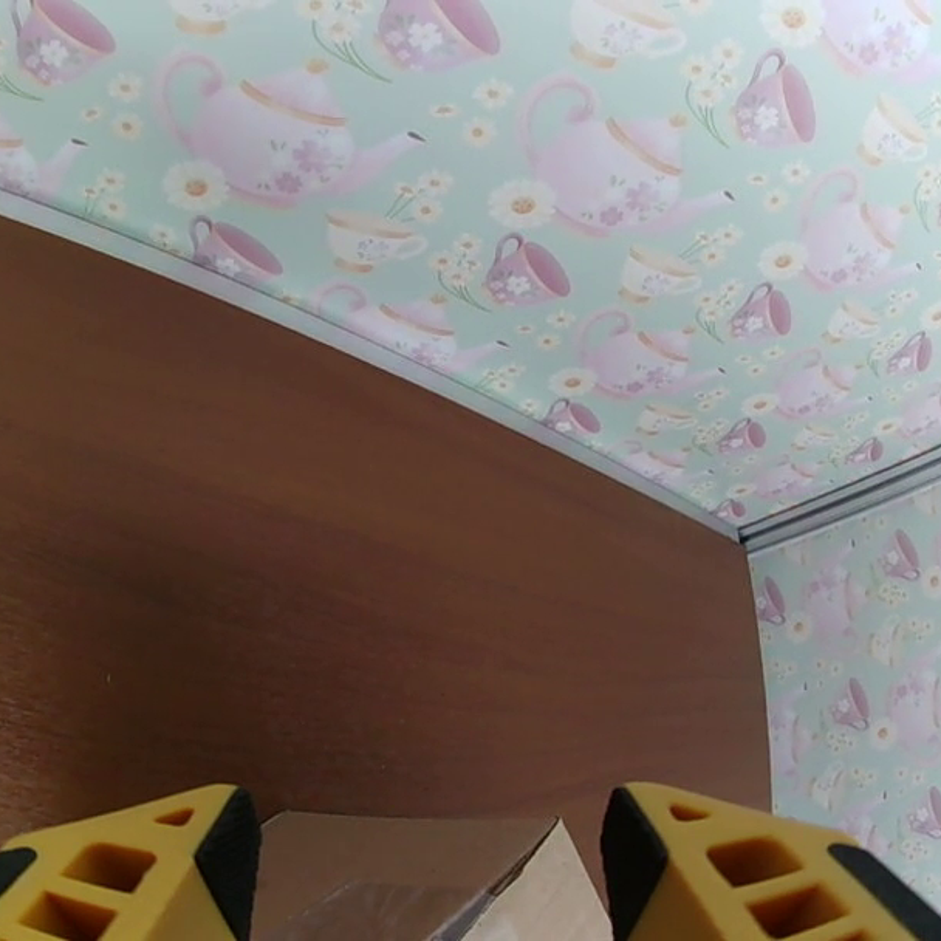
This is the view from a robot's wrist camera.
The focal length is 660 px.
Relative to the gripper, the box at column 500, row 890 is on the right.
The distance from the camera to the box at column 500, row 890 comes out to 5.8 inches.
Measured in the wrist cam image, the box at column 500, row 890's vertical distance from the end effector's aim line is 3.1 inches down.
